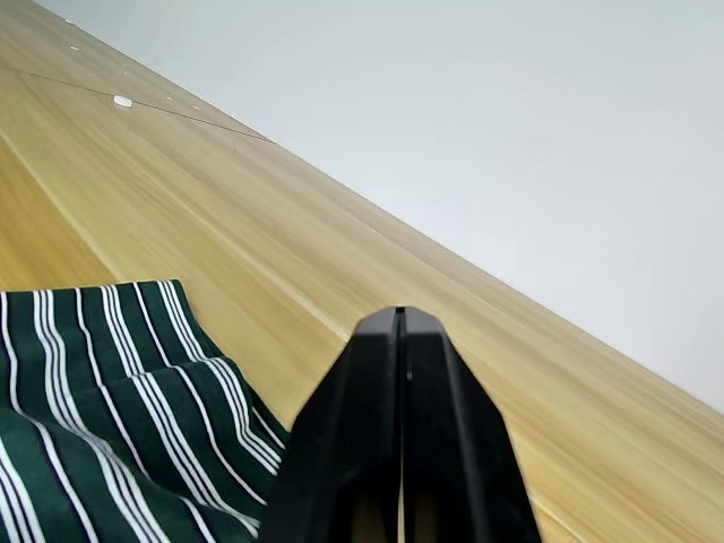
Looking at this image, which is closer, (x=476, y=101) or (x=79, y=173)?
(x=79, y=173)

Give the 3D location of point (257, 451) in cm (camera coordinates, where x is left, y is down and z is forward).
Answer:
(6.2, 8.7, 18.7)

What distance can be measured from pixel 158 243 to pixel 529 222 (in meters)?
0.546

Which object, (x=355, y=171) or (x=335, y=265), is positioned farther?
(x=355, y=171)

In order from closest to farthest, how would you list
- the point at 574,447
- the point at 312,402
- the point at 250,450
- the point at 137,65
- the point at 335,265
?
the point at 312,402, the point at 250,450, the point at 574,447, the point at 335,265, the point at 137,65

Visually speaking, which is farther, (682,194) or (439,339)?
(682,194)

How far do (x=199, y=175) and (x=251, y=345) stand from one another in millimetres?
304

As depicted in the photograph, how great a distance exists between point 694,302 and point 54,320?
742mm

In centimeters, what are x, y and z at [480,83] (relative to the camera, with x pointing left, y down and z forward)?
(-17.5, -33.5, 55.5)

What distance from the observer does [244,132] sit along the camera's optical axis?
2.374ft

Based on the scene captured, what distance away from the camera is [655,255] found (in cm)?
52.6

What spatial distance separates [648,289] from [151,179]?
0.716 m

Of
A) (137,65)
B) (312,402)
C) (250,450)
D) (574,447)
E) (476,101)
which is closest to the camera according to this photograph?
(312,402)

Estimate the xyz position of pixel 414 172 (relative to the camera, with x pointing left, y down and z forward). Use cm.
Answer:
(-8.1, -22.1, 63.9)

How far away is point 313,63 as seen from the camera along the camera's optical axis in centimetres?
65.8

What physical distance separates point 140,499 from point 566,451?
31.9cm

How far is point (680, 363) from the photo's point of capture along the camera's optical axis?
54.0cm

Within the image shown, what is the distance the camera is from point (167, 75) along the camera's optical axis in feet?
2.608

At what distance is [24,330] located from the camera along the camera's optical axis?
18.0cm

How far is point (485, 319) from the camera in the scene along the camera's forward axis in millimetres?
485

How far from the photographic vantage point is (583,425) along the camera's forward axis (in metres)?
0.352

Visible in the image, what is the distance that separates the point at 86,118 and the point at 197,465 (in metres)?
0.499

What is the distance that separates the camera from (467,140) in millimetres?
586
